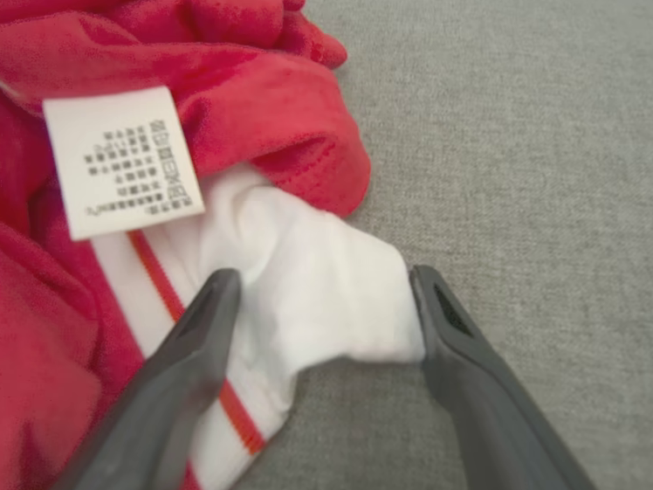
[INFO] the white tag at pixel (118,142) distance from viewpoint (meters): 0.092
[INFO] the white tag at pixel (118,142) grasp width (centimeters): 2.6
